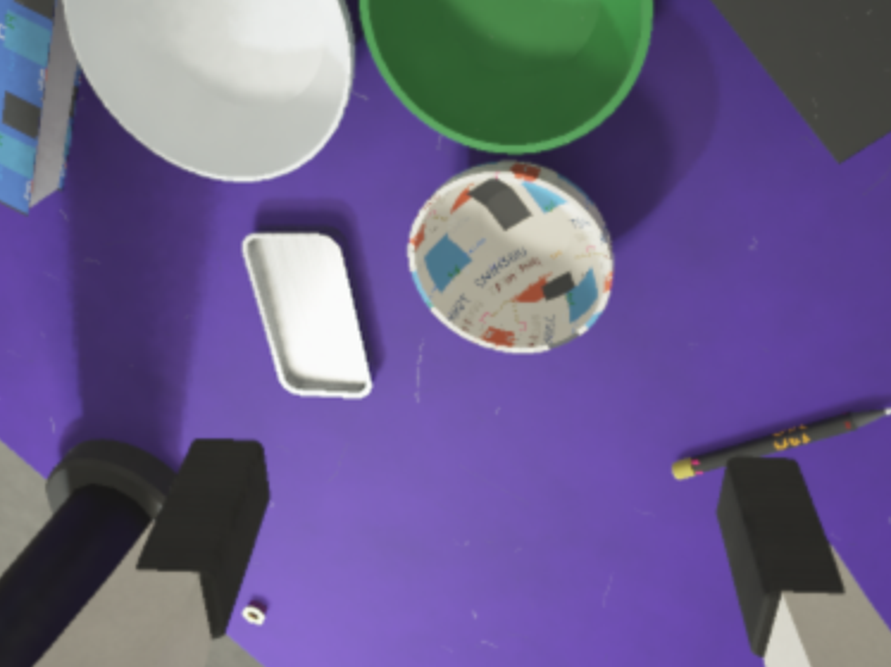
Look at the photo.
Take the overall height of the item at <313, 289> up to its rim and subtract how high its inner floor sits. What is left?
0.8 centimeters.
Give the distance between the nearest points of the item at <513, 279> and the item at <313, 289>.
4.9 centimeters.
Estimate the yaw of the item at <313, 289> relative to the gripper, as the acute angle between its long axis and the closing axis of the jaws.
82 deg.
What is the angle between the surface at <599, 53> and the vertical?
48 deg.
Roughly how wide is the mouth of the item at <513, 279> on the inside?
8.0 centimeters.
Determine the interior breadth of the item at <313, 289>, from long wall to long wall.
4.6 centimeters.
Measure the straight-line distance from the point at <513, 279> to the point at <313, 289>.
10.3 centimeters.
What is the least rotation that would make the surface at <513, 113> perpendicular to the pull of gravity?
53 deg.
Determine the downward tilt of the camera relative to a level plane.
52 deg.
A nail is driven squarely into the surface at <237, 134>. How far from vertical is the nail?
42 deg.
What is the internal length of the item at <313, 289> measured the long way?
9.0 centimeters.
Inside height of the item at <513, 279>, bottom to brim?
3.4 centimeters.
